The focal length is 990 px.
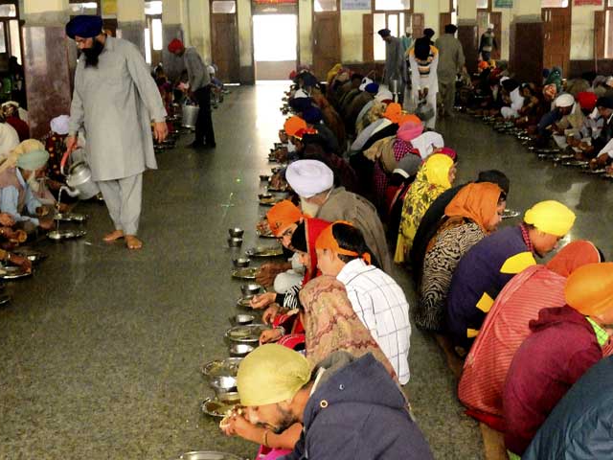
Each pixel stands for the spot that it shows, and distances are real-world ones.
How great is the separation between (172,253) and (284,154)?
12.4 feet

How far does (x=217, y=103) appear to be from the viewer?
19.3 metres

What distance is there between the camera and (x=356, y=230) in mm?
3687

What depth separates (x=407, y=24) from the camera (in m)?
24.5

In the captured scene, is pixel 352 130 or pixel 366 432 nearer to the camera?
pixel 366 432

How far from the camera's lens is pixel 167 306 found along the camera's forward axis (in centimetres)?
527

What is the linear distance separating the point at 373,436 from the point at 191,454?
3.74 ft

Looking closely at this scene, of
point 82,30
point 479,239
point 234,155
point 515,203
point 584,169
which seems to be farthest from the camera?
point 234,155

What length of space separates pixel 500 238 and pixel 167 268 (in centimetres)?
253

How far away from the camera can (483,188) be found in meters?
4.70

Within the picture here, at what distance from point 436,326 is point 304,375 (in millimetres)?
2141

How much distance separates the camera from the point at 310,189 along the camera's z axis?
5.07 meters

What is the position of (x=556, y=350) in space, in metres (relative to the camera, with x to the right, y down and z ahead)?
(0.78, 0.37, 3.05)

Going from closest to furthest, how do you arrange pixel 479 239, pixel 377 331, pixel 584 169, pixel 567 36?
pixel 377 331
pixel 479 239
pixel 584 169
pixel 567 36

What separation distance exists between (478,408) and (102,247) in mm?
3552

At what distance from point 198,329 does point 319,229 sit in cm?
105

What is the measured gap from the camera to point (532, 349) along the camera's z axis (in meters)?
3.10

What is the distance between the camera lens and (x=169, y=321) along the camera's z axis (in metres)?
5.00

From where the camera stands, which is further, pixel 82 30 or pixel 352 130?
pixel 352 130

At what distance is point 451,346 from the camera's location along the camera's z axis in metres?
4.53

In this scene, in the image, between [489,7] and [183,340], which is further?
[489,7]

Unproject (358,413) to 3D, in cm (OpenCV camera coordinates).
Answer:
(12, 44, 235)

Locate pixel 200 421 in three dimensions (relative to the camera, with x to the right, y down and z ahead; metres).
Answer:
(-0.40, 0.72, 3.75)
